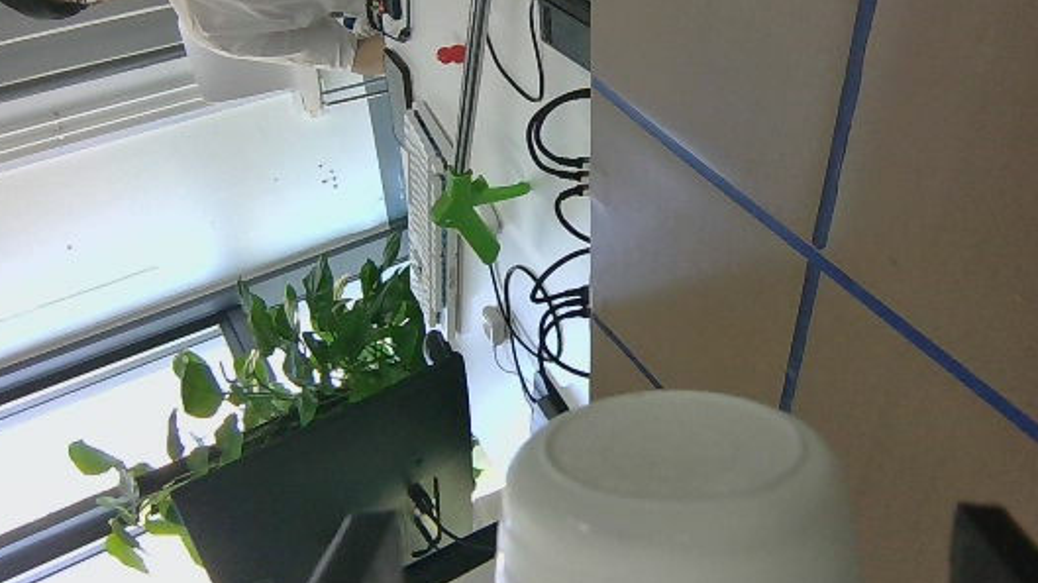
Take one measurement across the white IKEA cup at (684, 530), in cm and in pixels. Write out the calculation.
Physical size ≈ 5.6 cm
Opposite edges: (501, 530), (852, 530)
Size in pixels = 852 − 501 = 351 px
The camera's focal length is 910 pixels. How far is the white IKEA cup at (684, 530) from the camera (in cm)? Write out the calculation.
Depth = focal length × physical size / size in pixels = 910 × 5.6 / 351 = 14.5 cm
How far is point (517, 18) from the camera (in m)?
0.914
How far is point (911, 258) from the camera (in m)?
0.458
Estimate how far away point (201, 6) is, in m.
1.503
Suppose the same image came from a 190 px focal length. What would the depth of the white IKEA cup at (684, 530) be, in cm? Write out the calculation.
Depth = focal length × physical size / size in pixels = 190 × 5.6 / 351 = 3.0 cm
